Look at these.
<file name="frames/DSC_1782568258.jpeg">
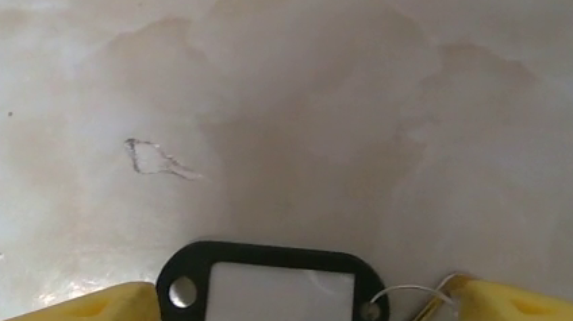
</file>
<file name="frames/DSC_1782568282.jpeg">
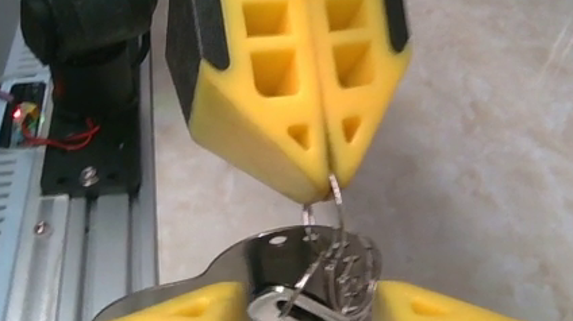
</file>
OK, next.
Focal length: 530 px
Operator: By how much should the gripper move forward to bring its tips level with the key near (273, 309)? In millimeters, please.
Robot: ~10 millimetres
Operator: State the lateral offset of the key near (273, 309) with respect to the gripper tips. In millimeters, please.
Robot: 7 millimetres left
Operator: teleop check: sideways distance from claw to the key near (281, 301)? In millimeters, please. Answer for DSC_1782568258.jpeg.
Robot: 6 millimetres left
